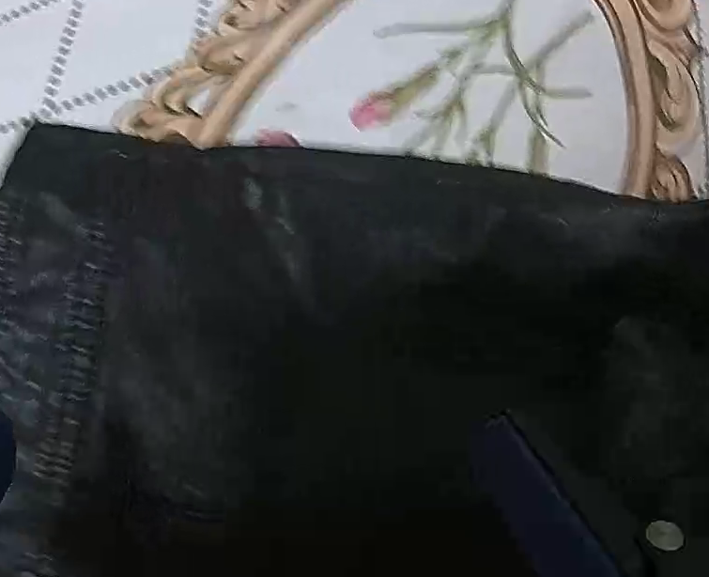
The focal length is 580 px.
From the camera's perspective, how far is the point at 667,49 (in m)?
0.23

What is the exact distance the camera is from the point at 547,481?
0.09m

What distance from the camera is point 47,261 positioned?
169 mm

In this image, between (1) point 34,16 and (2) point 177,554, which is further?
(1) point 34,16

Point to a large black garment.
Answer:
[333,319]

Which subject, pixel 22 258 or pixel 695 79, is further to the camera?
pixel 695 79

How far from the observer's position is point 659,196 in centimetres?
21.5

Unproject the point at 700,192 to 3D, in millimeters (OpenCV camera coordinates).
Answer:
(152, -37, 217)

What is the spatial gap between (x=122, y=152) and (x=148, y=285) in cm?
4.8

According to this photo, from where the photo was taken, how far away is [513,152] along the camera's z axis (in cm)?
21.1

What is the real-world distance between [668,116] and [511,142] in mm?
81

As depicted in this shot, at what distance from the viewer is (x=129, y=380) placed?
0.17 metres

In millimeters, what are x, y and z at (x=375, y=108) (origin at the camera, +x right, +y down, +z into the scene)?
(9, -66, 208)

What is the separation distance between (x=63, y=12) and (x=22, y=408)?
16.1cm

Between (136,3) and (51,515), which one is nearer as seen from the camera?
(51,515)

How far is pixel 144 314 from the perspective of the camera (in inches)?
6.67

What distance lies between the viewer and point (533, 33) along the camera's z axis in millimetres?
218

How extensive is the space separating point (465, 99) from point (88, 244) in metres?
0.15
